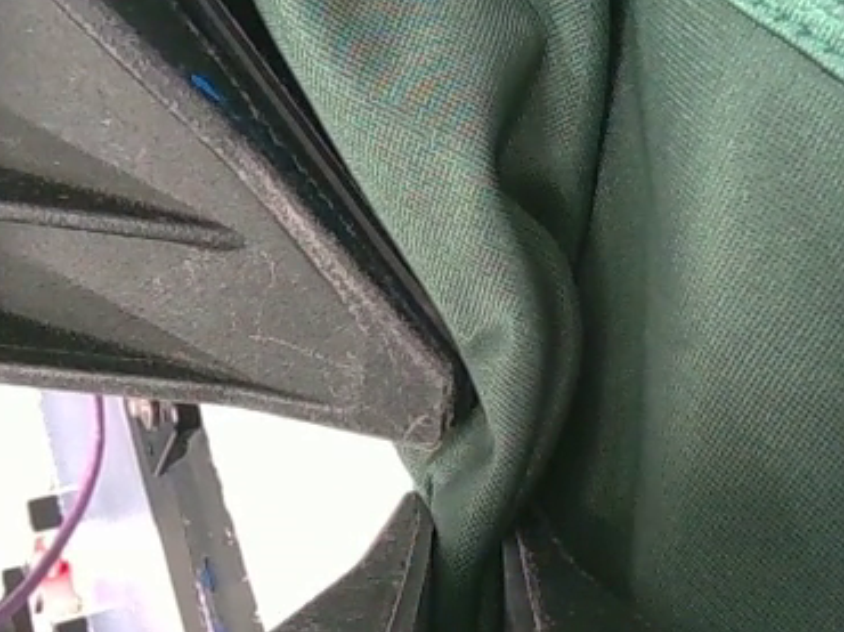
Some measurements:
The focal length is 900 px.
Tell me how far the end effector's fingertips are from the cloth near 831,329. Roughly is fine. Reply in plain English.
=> Straight-line range from the fingertips to the cloth near 831,329: 0.07 m.
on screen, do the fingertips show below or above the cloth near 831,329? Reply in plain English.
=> In the 2D image, the fingertips are below the cloth near 831,329.
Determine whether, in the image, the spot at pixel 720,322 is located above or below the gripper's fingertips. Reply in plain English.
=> The spot at pixel 720,322 appears above the gripper's fingertips in the image.
